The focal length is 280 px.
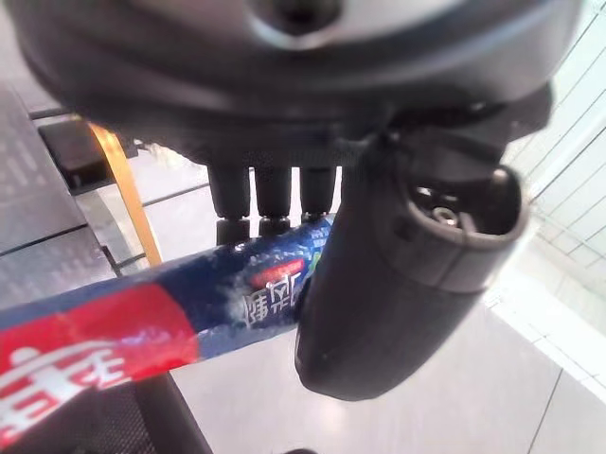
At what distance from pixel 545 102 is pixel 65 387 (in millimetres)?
122

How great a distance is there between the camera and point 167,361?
0.09 meters

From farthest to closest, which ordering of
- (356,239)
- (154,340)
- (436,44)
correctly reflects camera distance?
(154,340)
(356,239)
(436,44)

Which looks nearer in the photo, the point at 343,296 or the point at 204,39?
the point at 204,39

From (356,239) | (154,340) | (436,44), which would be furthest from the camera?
(154,340)

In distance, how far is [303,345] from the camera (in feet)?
0.32

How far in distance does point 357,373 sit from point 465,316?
0.04 m

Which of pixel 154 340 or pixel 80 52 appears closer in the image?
pixel 80 52

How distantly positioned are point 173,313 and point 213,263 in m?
0.02

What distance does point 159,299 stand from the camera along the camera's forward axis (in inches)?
3.61

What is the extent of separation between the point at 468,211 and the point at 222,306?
0.08 m

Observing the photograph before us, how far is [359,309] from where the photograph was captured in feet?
0.23

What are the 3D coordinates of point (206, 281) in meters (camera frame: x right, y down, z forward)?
(-0.034, 0.015, 0.099)

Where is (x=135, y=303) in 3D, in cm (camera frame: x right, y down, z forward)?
(-5.2, 2.0, 8.9)

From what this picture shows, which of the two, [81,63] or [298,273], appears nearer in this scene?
[81,63]

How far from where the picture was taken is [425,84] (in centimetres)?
4.5

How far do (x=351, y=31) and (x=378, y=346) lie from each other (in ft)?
0.23

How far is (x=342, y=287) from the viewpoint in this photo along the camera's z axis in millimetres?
72

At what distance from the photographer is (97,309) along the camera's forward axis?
8.4 centimetres

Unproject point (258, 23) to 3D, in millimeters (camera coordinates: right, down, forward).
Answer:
(-7, -32, 42)

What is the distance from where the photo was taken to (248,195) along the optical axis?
0.12 metres

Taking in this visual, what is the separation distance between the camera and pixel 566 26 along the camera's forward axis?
41 millimetres

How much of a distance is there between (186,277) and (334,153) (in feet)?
0.22
